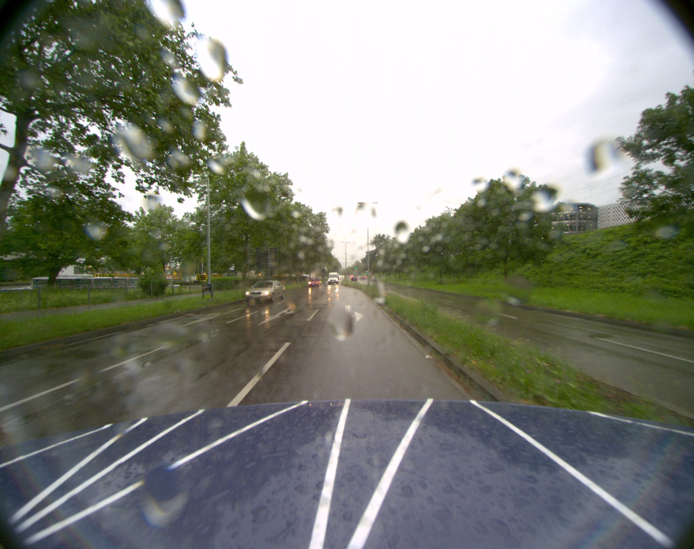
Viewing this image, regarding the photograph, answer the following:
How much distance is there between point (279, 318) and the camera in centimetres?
1038

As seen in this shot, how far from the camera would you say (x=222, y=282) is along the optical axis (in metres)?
32.7

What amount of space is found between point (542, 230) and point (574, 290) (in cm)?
463

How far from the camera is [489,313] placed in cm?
1154

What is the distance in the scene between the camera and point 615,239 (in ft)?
70.5

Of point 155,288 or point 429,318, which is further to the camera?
point 155,288

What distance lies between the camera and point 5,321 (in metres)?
6.96

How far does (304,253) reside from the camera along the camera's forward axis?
48.7 m

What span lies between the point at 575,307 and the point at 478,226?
440 inches

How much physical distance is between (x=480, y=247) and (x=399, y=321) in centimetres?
1661

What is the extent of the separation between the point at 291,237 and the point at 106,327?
1716 cm

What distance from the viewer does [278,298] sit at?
17314mm

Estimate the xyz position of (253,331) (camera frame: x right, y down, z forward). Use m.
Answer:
(-3.08, 1.76, 7.95)

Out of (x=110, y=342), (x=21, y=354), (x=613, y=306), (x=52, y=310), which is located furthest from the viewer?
(x=52, y=310)

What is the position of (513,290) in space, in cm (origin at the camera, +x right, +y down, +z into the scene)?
(1414, 111, 2085)

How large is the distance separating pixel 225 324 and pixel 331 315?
13.6 feet

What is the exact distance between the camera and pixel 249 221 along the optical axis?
19.6 metres

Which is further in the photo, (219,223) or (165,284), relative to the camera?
(165,284)

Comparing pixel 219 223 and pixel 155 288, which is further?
pixel 155 288

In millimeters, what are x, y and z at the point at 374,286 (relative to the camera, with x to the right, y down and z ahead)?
(2151, 730, 19951)

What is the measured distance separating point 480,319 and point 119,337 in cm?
1279

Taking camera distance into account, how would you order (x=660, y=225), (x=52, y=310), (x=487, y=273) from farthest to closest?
(x=487, y=273)
(x=52, y=310)
(x=660, y=225)

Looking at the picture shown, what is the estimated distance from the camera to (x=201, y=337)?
721cm
